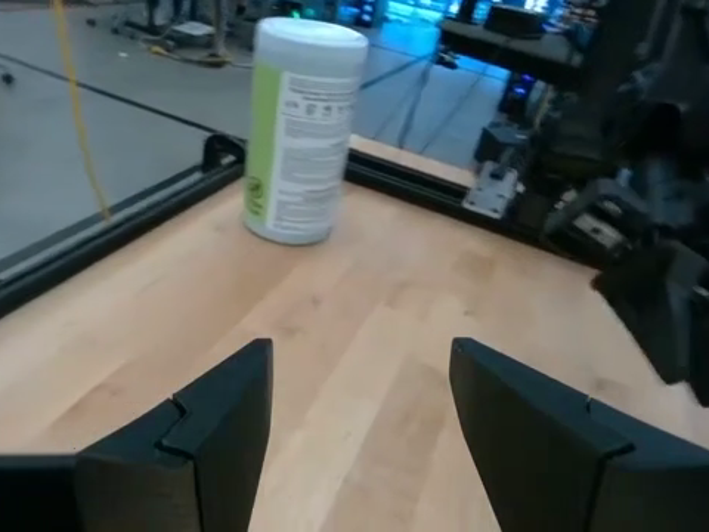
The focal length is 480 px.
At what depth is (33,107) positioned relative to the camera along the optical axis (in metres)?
2.688

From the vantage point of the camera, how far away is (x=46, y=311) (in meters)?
0.379

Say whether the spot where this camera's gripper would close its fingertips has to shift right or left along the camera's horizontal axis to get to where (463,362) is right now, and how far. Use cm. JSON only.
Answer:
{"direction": "right", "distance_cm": 2.1}

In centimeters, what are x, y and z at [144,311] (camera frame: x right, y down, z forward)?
(-18.4, 3.9, 40.2)

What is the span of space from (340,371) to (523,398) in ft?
1.068

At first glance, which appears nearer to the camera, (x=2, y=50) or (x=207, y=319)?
(x=207, y=319)

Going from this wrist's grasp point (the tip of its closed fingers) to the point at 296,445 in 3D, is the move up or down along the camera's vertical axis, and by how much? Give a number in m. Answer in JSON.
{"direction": "down", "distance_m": 0.105}

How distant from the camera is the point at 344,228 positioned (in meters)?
0.580

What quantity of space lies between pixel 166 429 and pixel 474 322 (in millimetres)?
442

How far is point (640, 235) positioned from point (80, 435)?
1.247 ft

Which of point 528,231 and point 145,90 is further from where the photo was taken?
point 145,90

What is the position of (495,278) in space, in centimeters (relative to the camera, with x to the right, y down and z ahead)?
(15.7, 1.4, 55.2)

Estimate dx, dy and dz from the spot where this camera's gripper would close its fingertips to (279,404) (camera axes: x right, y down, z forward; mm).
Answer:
(-57, 83, 244)

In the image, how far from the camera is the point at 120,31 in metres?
4.239

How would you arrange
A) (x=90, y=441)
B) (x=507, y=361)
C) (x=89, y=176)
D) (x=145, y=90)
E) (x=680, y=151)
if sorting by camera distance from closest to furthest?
1. (x=507, y=361)
2. (x=90, y=441)
3. (x=680, y=151)
4. (x=89, y=176)
5. (x=145, y=90)

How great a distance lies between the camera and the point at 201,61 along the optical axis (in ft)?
13.093

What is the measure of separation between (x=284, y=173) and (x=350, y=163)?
0.793ft

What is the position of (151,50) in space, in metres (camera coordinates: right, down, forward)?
(-1.752, -1.852, 3.985)

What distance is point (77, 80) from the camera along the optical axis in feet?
10.313

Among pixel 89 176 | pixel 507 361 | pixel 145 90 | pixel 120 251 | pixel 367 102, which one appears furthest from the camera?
pixel 367 102

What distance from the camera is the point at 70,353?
0.350 m

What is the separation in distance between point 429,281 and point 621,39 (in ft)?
1.050

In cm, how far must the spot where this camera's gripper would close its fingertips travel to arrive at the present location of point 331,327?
32.8

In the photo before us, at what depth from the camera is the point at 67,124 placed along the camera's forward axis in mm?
2578

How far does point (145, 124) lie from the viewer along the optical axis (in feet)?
9.107

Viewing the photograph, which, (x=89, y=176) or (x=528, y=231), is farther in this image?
(x=89, y=176)

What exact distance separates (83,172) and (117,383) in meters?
2.248
